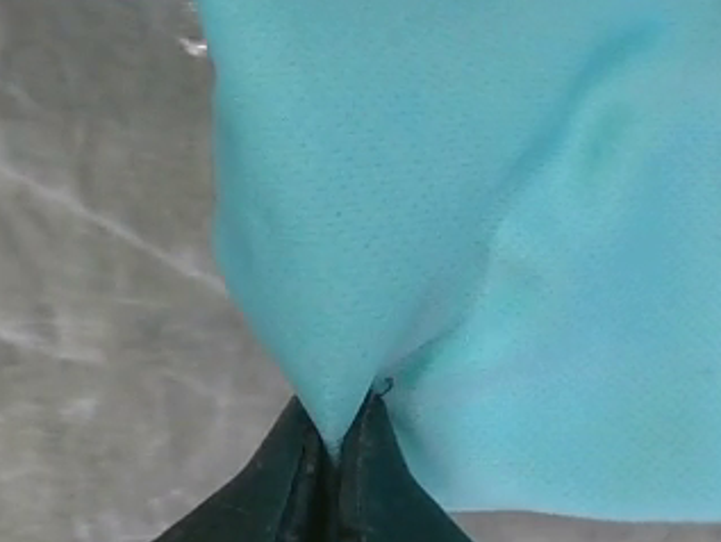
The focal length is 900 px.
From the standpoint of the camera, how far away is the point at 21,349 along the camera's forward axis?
21.1cm

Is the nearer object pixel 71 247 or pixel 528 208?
pixel 528 208

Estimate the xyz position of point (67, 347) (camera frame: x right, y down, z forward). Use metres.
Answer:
(-0.069, 0.018, 0.209)

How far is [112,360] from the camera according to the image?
0.209m

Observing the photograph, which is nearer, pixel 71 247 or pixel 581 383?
pixel 581 383

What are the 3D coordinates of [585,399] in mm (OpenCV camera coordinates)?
(45, 26, 176)

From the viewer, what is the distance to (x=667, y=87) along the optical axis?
0.169 metres

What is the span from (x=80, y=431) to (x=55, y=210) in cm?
5.3

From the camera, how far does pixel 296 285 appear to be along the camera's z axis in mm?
137

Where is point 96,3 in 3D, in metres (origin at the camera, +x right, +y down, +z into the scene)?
(-0.056, -0.056, 0.191)

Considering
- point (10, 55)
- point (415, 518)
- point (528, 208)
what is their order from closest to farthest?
point (415, 518)
point (528, 208)
point (10, 55)

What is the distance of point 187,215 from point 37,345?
0.162 ft

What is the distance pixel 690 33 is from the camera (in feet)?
0.547

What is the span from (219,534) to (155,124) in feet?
0.411

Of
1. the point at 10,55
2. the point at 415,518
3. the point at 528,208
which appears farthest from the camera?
the point at 10,55

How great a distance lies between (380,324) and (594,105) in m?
0.063

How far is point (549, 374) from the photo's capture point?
0.572 ft

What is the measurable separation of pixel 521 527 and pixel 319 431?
0.098 metres

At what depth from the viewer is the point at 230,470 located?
0.211 metres

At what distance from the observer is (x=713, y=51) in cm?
16.7

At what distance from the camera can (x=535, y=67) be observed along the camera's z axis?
0.164 meters

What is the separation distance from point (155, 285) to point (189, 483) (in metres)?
0.049

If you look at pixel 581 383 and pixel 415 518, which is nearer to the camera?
pixel 415 518
